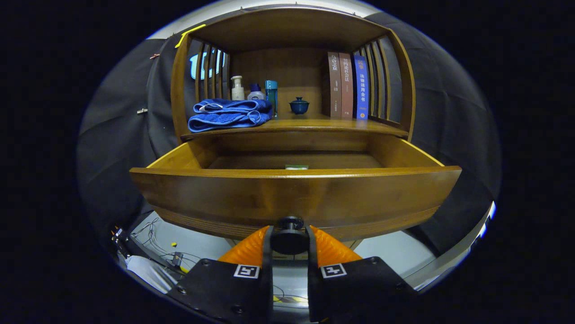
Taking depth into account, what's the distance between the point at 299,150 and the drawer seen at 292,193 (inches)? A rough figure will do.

12 inches.

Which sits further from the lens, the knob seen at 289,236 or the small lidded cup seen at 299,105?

The small lidded cup.

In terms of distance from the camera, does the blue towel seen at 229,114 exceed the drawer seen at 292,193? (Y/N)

Y.

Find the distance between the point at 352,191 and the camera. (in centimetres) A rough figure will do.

13 centimetres.

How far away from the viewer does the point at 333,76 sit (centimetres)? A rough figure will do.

35 centimetres.

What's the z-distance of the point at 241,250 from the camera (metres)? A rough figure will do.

0.09 metres.

